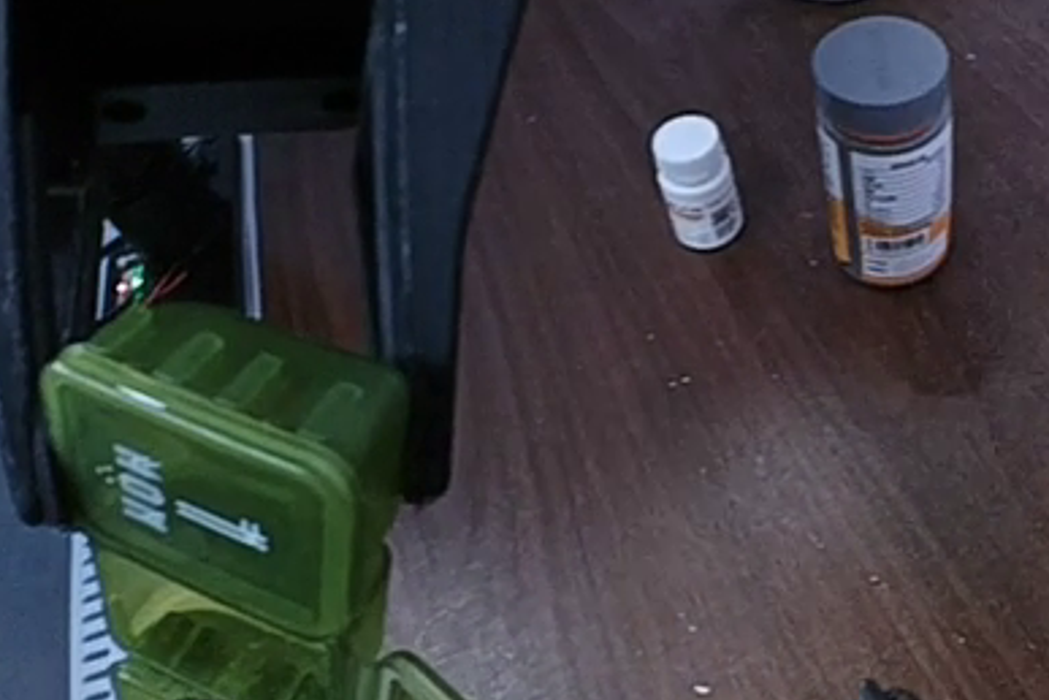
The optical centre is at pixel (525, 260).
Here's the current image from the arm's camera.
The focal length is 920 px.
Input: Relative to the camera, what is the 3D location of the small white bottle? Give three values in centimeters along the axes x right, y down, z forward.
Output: [7.3, -3.5, 39.1]
